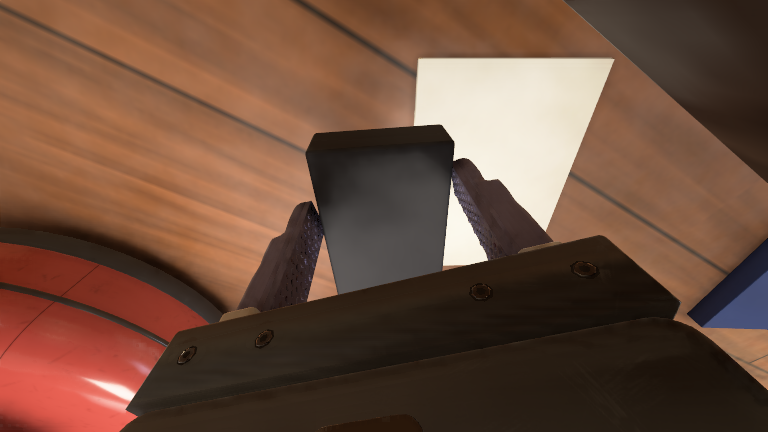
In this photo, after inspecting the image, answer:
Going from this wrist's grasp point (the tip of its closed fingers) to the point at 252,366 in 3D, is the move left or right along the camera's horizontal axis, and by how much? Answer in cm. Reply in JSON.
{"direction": "left", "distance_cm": 2.8}

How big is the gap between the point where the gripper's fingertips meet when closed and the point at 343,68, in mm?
190

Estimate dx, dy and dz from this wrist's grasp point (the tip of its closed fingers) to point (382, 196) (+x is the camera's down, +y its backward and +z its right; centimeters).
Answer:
(0.1, 1.2, 0.0)

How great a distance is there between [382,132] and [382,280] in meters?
0.09

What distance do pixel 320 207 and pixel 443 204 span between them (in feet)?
0.21

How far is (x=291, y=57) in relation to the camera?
0.27 metres

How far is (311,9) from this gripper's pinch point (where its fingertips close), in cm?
21.3

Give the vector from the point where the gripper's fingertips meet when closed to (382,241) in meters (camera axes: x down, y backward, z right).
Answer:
(0.025, -0.006, 0.000)

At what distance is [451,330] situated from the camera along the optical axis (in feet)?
0.17

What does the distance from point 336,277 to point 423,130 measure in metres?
0.10

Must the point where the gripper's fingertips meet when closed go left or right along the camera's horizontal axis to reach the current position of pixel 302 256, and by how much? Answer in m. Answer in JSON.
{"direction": "left", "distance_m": 0.036}

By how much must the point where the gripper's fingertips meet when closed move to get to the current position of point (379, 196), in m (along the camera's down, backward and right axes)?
(0.001, 0.012, -0.002)

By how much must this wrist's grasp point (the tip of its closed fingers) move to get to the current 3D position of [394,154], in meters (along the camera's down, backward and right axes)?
(-0.018, 0.025, 0.005)

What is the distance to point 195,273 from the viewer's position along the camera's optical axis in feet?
1.39

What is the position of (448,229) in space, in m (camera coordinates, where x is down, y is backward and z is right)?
(0.019, -0.386, 0.091)

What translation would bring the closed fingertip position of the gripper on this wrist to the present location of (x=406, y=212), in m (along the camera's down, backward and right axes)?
(0.009, 0.005, 0.012)

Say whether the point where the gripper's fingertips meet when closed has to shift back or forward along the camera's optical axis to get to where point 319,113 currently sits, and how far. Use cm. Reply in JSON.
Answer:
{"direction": "forward", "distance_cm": 14.8}

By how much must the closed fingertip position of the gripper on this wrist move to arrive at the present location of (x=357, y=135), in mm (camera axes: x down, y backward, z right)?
(-30, 13, -13)

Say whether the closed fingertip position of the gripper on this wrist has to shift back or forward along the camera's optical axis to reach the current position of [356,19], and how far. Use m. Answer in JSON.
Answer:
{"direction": "forward", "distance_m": 0.103}

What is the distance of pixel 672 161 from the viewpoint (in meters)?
0.34
